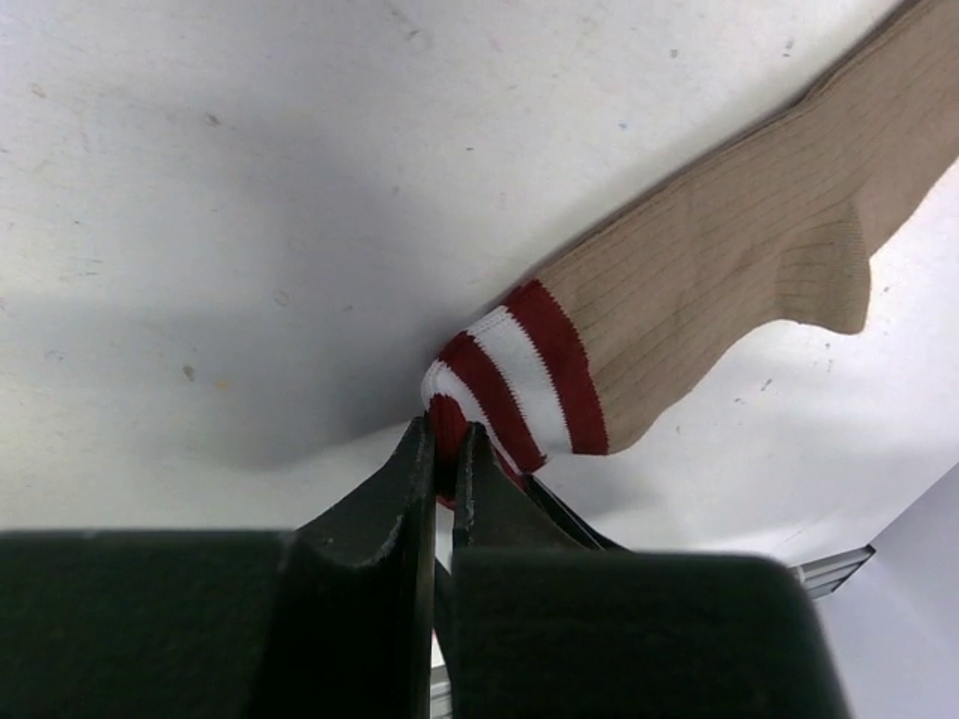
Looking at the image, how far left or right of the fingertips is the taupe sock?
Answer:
right: 8.9 cm
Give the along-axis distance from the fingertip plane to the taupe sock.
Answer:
around 5.7 cm
